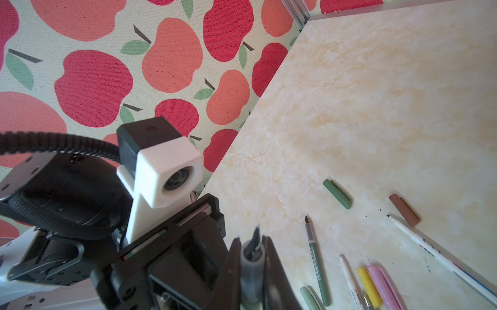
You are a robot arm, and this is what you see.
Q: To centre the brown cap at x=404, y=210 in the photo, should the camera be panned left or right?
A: Right.
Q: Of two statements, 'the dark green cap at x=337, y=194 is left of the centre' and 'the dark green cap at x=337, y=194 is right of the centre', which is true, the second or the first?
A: The second.
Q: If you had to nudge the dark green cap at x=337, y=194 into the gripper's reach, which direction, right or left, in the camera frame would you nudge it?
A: Left.
